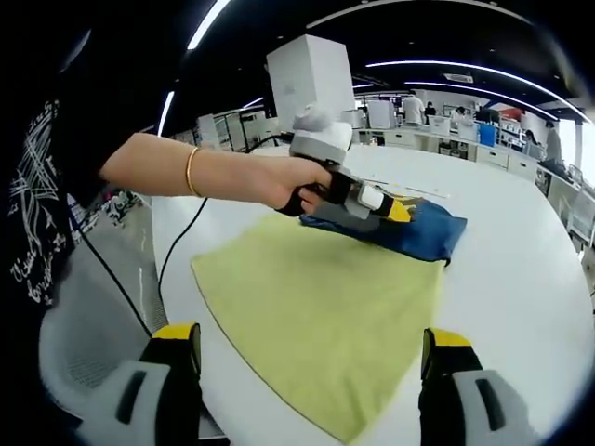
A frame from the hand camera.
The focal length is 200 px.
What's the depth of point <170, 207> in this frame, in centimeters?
72.2 cm.
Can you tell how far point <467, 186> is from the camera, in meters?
Looks like 0.429 m.
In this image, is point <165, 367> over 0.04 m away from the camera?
yes
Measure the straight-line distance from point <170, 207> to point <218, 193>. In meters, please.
Roughly 0.741 m.
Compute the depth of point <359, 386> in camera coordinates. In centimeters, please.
Its depth is about 12.9 cm.
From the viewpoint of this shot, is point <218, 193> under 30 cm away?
yes
